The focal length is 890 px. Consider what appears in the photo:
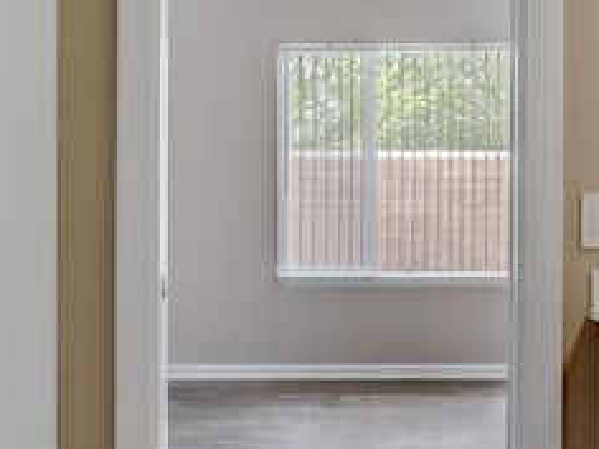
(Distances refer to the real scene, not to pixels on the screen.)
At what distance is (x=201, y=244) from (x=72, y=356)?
3505 millimetres

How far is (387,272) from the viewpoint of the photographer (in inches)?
220

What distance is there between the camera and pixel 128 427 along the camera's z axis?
201cm

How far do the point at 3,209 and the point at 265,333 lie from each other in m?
3.68

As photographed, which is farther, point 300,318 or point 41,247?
point 300,318

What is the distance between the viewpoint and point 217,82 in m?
5.47

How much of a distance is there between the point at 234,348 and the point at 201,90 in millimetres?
1618

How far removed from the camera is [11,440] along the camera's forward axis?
78.9 inches

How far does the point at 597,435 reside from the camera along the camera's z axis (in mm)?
2013

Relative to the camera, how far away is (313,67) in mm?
5483

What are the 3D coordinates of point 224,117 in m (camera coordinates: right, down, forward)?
(-0.46, -0.66, 5.49)

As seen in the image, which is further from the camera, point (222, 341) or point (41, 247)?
point (222, 341)

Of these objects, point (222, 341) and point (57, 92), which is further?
point (222, 341)

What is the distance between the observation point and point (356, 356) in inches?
220

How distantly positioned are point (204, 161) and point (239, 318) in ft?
3.29

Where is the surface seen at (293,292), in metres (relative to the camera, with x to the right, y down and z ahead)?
(-0.04, 0.43, 5.56)

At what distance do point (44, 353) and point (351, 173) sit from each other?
373 cm

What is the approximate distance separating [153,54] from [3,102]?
346 mm

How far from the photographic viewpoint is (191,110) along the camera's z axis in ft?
18.0

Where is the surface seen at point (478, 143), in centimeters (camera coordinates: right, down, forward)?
(113, -51, 557)

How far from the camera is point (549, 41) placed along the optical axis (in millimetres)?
1963
